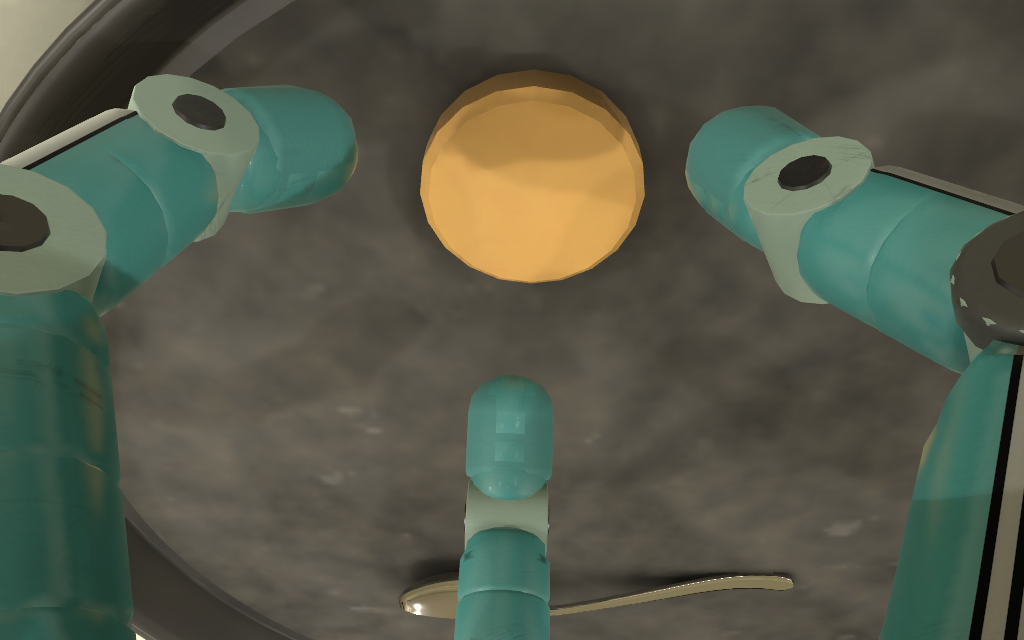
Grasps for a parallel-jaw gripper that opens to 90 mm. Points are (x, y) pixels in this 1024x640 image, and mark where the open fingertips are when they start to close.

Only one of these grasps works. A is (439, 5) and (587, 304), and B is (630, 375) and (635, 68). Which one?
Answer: A

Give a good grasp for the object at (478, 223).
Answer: [[373, 171], [689, 174]]

